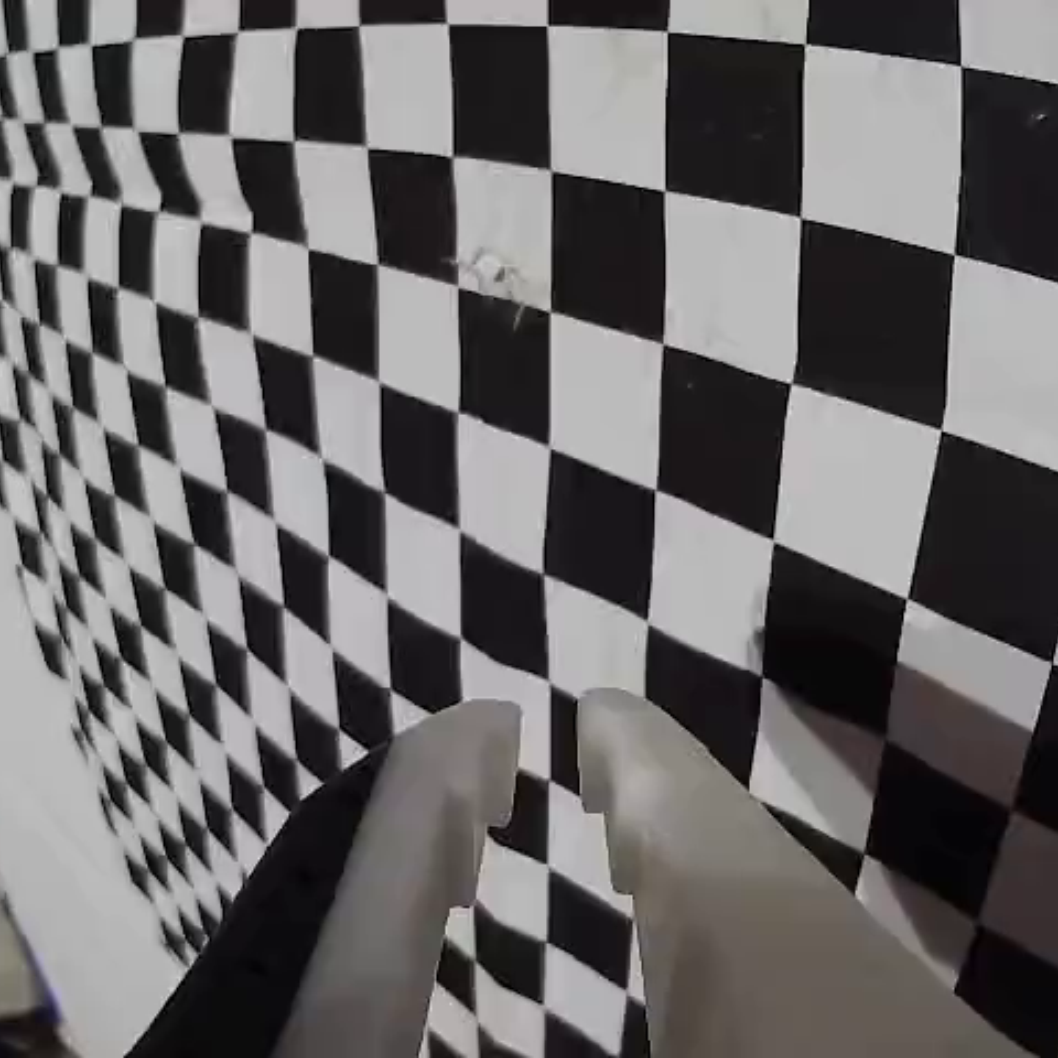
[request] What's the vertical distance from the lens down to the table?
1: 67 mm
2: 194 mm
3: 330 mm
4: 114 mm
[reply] 4: 114 mm
